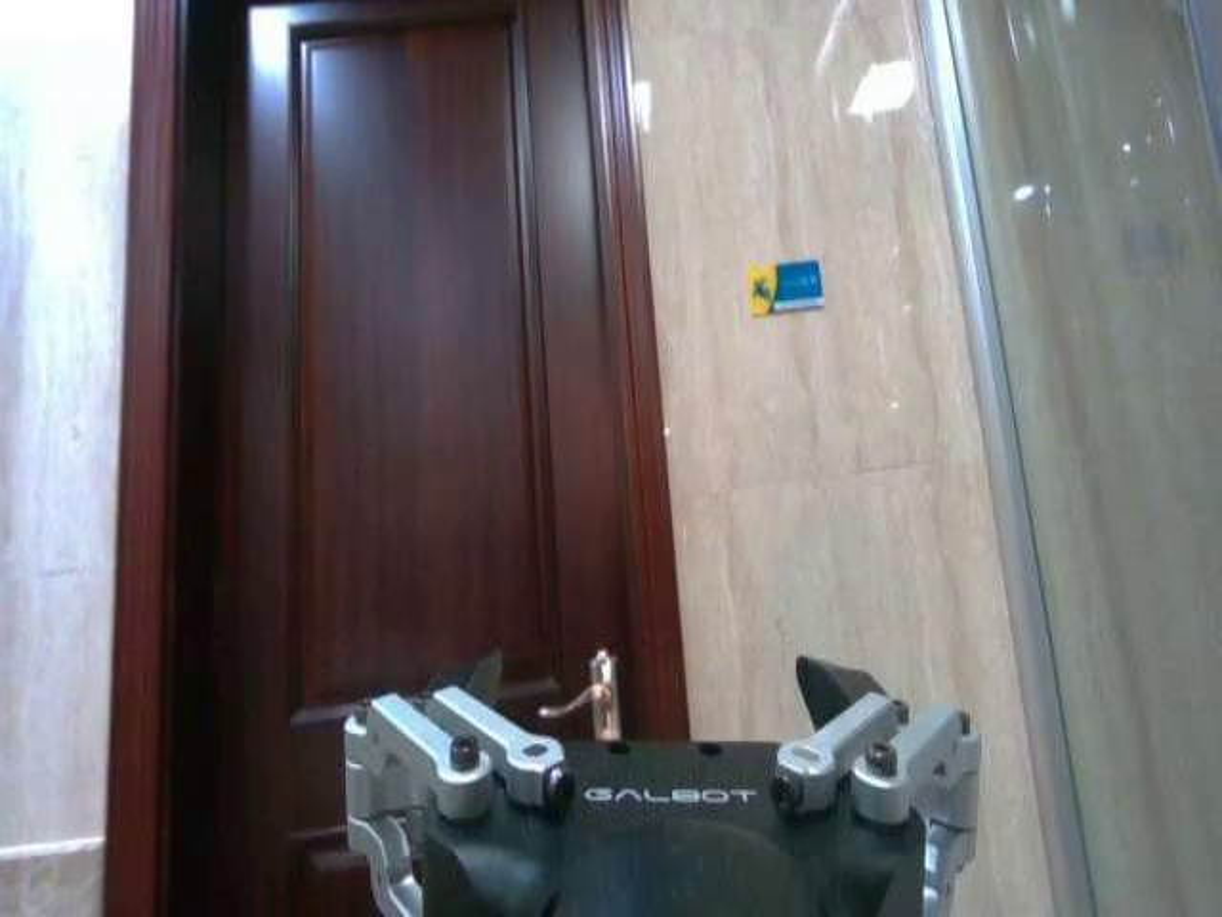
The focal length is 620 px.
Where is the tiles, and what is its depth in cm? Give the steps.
Pixel: (883, 88)
Edges: (671, 482), (980, 436)
Size in the image = √((980 − 671)² + (482 − 436)²) = 312 px
Real size ≈ 48.6 cm
Distance from the camera = focal length × real size / size in the image = 620 × 48.6 / 312 = 96.6 cm
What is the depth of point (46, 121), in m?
1.07
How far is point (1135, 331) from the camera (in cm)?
90.9
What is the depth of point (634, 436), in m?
0.95
